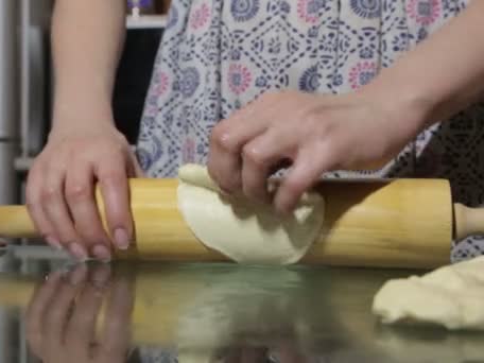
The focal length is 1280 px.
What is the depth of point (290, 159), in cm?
82.0
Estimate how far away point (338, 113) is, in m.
0.819
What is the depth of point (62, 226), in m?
0.912
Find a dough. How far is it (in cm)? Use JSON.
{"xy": [246, 222], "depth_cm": 85.9}
